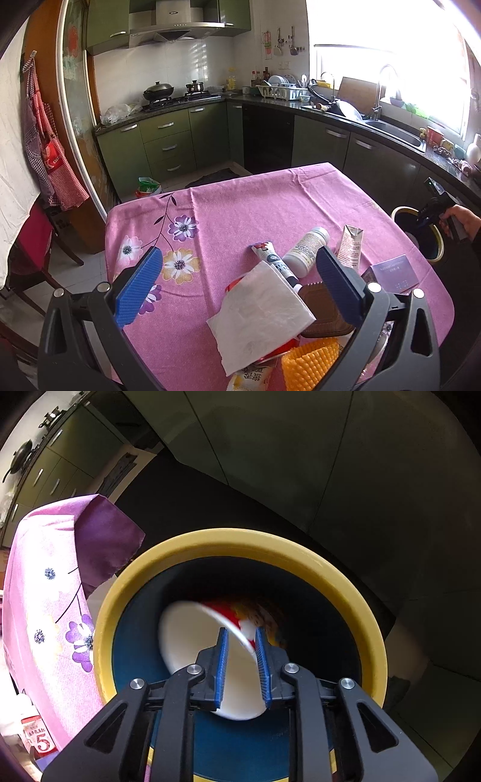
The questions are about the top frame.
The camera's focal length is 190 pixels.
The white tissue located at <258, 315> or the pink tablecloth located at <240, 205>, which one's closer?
The white tissue
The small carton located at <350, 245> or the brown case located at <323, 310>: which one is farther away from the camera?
The small carton
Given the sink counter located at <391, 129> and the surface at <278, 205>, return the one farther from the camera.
The sink counter located at <391, 129>
